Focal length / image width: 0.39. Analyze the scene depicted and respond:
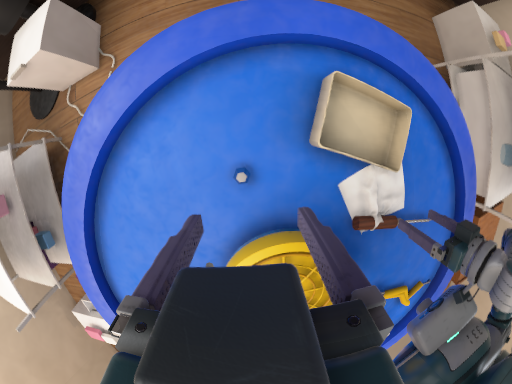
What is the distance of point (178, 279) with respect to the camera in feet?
0.141

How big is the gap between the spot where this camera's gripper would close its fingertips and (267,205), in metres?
0.203

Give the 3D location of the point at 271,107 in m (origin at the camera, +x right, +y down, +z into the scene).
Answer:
(0.026, -0.143, 0.319)

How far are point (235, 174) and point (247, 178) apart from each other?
0.069 feet

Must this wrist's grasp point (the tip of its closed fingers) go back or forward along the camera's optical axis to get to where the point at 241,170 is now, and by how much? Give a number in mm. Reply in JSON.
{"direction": "forward", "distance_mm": 165}

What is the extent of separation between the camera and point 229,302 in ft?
0.119

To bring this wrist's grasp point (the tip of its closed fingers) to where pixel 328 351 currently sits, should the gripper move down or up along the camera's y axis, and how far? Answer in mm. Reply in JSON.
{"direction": "down", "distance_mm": 19}

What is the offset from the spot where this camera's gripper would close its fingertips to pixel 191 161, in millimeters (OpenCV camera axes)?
(-108, -77, 172)

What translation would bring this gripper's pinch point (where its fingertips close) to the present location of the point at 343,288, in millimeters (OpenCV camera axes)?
(43, 18, -93)

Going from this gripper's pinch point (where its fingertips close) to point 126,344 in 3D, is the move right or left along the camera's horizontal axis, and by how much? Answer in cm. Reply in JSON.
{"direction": "left", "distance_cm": 3.4}

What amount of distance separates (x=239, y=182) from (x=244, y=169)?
2.3cm

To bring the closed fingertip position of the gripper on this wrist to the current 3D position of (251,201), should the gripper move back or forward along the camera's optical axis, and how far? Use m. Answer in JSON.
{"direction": "forward", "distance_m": 0.197}

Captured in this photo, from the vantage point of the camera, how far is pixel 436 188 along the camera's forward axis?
14.91 inches

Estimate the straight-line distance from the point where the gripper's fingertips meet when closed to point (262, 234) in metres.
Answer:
0.200

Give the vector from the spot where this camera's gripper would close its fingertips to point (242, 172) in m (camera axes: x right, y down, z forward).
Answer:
(-0.017, -0.056, 0.161)

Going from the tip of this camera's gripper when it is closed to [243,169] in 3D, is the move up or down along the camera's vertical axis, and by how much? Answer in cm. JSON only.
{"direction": "up", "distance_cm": 6.1}

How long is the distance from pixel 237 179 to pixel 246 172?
0.063ft

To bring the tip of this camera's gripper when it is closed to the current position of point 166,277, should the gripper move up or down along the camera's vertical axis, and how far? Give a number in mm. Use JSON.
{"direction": "down", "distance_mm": 19}

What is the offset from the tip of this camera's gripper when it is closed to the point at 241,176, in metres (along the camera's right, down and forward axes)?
(-0.019, -0.049, 0.163)

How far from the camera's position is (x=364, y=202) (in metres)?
0.375
